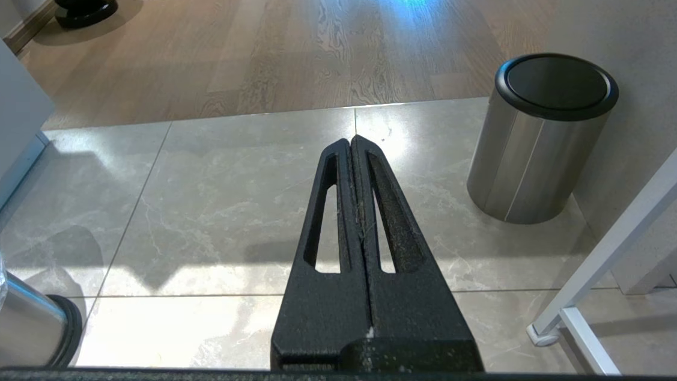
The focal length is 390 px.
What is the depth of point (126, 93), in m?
1.338
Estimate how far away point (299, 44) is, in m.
1.416
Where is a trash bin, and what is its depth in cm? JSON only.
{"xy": [554, 94], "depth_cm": 68.6}
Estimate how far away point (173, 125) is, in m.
1.192
